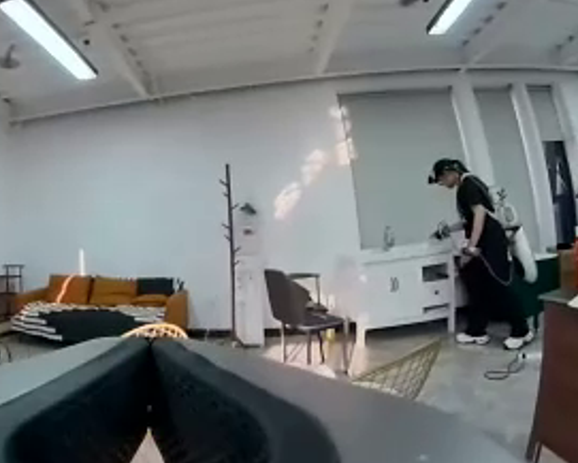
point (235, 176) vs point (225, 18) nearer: point (225, 18)
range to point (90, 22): 1.7 m
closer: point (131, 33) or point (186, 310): point (131, 33)
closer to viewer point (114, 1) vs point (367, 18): point (114, 1)
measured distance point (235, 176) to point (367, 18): 2.0 m
